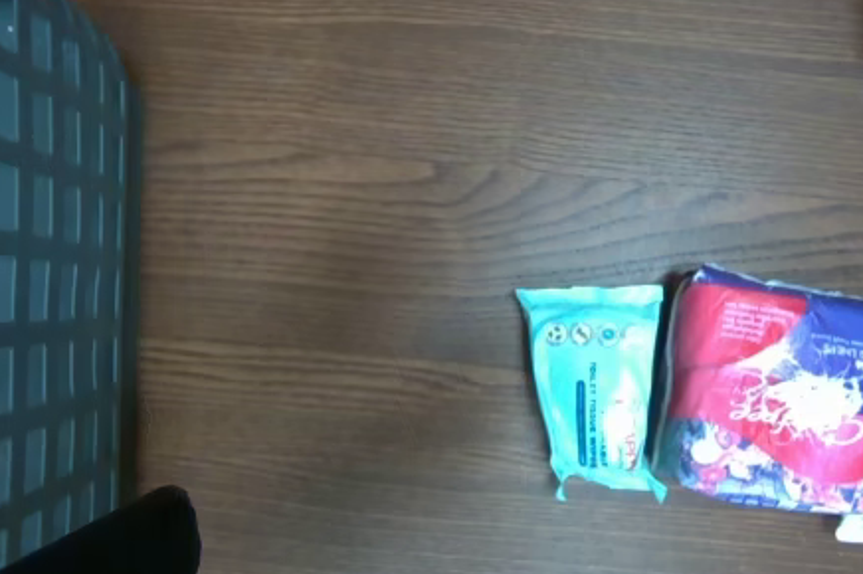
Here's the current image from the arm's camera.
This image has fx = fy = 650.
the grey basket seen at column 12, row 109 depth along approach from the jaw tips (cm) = 18.9
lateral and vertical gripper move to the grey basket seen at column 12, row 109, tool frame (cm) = left 20.3 and up 2.8
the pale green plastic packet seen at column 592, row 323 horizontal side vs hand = right
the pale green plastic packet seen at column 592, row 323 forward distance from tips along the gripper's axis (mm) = 264
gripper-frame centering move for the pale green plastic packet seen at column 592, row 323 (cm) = right 4.1 and down 10.9
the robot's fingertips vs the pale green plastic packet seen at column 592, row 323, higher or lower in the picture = lower
